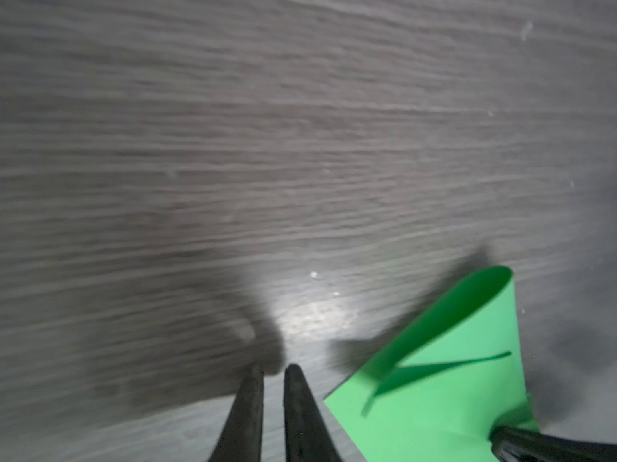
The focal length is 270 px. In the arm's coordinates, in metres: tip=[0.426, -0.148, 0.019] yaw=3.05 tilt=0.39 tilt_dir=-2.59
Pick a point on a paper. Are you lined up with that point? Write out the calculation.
Paper: at (418, 408)
Going straight down, the gripper lands at: (265, 374)
Gap right in the image: about 0.078 m
Gap up in the image: about -0.039 m
Image right, in the arm's axes = (cos(yaw), sin(yaw)) = (cos(3.05), sin(3.05)) = (-0.996, 0.091)
Image up, in the arm's axes = (-sin(yaw), cos(yaw)) = (-0.091, -0.996)
Move = gap right * image right + gap up * image up = 0.078 * (-0.996, 0.091) + (-0.039) * (-0.091, -0.996) = (-0.074, 0.046) m
Target = tip + move = (0.426, -0.148) + (-0.074, 0.046) = (0.352, -0.102) m
Length of the move = sqrt((-0.074)^2 + 0.046^2) = 0.087 m
Lined up (within 0.02 m)? 0.087 >= 0.02, so no
